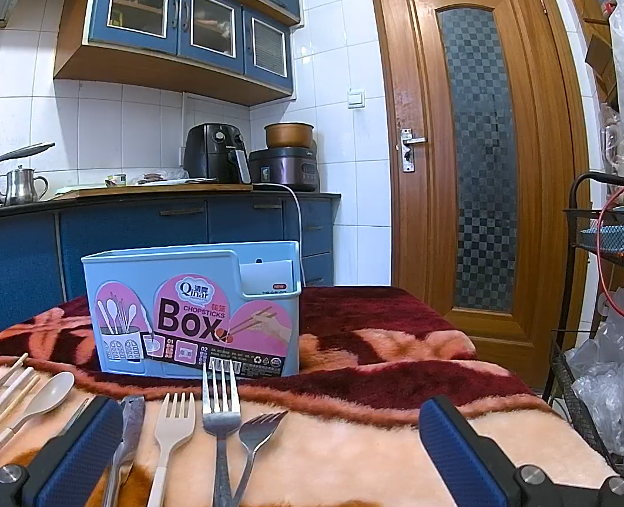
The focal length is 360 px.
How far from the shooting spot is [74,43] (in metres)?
0.860

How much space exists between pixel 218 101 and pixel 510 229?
4.855 ft

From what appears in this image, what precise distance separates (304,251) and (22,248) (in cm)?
109.5

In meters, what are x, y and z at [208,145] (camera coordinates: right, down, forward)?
(-0.385, -0.419, 1.299)

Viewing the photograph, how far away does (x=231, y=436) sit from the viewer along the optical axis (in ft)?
0.639

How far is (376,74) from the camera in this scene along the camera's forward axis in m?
1.505

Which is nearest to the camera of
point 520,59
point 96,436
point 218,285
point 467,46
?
point 96,436

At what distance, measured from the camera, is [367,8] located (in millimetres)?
1454

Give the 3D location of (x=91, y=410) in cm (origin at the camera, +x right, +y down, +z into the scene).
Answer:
(-6.2, 4.4, 8.1)

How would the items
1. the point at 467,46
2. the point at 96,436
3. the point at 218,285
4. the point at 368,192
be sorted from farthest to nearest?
the point at 368,192
the point at 467,46
the point at 218,285
the point at 96,436

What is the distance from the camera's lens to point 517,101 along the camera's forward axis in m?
1.180

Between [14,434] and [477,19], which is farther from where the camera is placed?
[477,19]

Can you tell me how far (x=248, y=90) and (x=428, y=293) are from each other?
4.053ft

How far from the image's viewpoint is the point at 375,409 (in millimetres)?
229

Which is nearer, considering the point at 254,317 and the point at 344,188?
the point at 254,317

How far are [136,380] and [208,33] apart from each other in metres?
1.437

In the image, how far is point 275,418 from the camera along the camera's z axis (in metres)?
0.206

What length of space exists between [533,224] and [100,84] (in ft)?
5.862

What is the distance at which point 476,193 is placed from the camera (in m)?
1.318

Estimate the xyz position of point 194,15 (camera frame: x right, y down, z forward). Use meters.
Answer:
(-0.428, -0.976, 1.166)

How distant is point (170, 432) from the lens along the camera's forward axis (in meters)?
0.189

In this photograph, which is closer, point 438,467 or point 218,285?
point 438,467

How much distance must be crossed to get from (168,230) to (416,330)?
0.771 m
